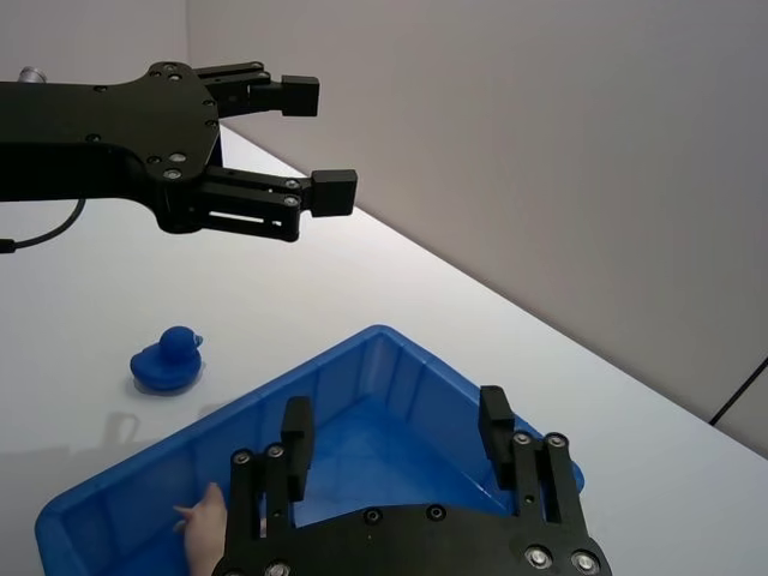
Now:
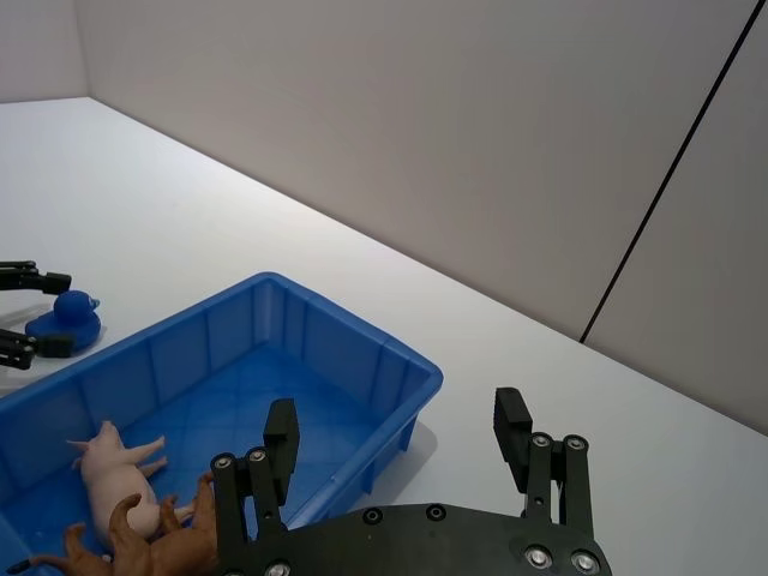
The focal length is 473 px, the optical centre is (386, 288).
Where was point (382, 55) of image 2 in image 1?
[508, 90]
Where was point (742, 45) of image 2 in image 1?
out of view
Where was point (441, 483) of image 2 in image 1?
out of view
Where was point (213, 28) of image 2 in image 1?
[325, 49]
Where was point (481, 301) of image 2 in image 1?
[593, 365]
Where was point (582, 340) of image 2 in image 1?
[712, 422]
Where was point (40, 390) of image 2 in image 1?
[154, 456]
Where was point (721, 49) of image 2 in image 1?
out of view
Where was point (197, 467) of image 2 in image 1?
hidden
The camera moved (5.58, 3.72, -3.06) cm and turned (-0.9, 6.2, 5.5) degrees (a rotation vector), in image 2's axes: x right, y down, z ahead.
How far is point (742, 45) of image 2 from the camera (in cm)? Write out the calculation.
Same point in image 1: out of view, so can't triangulate
Depth ≈ 34.6 cm
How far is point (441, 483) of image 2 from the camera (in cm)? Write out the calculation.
Same point in image 1: out of view, so can't triangulate
Depth ≈ 33.1 cm
